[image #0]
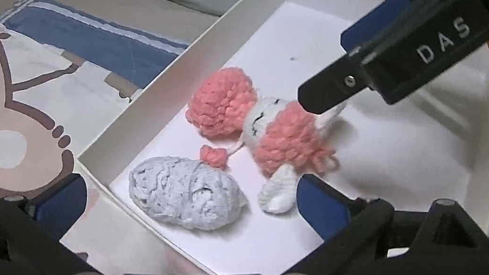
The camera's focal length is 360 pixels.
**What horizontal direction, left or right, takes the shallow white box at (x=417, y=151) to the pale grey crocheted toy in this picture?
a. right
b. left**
b. left

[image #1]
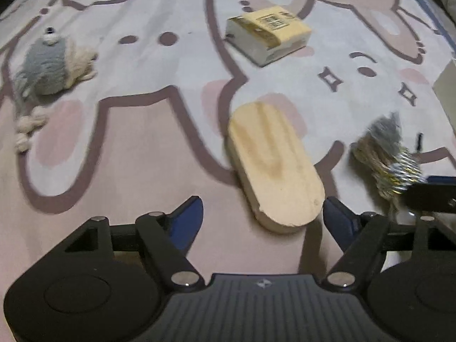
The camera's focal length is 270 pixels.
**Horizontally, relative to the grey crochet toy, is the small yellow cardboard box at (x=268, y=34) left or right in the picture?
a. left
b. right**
b. right

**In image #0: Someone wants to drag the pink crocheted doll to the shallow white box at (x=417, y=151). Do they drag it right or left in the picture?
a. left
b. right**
b. right

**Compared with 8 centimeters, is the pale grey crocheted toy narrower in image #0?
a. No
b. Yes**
b. Yes

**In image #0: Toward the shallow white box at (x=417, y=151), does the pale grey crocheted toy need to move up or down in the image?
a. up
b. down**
a. up

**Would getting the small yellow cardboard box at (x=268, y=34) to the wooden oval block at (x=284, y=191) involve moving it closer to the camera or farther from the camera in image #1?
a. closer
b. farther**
a. closer

